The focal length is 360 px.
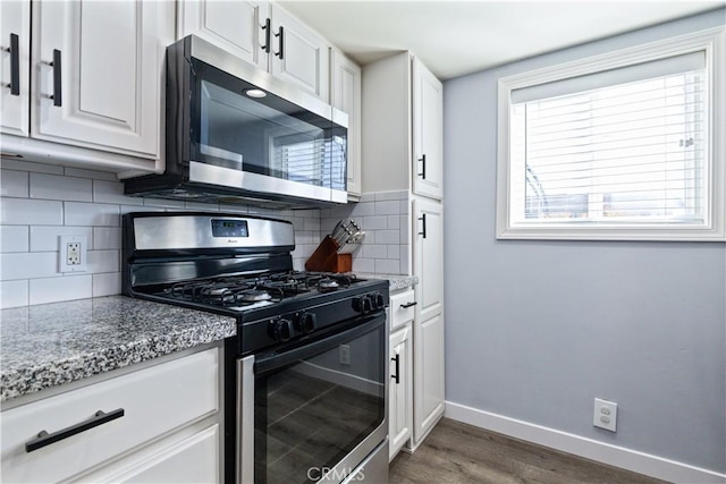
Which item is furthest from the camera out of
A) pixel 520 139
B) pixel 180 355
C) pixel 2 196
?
pixel 520 139

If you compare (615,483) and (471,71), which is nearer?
(615,483)

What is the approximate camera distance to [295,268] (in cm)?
202

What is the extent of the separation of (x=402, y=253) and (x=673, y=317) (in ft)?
4.38

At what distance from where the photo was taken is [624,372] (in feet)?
6.04

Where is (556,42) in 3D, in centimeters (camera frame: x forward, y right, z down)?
(192, 103, -106)

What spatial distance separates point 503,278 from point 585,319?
466mm

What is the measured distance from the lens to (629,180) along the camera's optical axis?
1.87 m

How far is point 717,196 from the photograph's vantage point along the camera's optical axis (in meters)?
1.65

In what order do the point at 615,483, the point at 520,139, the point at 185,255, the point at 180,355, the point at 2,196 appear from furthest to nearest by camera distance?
1. the point at 520,139
2. the point at 615,483
3. the point at 185,255
4. the point at 2,196
5. the point at 180,355

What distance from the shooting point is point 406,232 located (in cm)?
193

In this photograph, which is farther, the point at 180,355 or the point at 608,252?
the point at 608,252

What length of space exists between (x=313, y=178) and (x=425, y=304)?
986mm

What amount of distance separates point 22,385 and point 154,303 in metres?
0.57

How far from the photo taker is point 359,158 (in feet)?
6.79

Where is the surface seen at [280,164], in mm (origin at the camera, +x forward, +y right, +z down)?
(1436, -327, -307)

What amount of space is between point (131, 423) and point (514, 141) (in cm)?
222

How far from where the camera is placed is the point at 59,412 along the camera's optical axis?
2.09 ft

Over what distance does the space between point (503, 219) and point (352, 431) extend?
1.47 m

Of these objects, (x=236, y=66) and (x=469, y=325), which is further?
(x=469, y=325)

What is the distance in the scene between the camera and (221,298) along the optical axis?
41.3 inches

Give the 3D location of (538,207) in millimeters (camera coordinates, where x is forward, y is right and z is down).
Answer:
(2125, 1032, -200)

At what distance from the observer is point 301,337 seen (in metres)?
1.10
